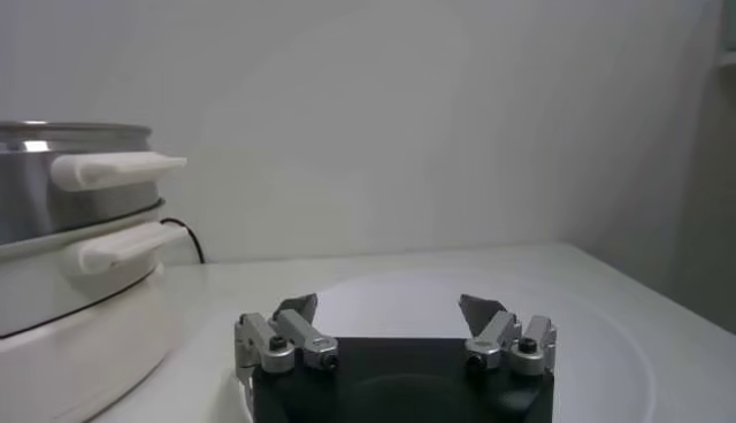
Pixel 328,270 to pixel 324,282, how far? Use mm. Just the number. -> 51
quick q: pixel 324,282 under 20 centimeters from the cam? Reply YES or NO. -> NO
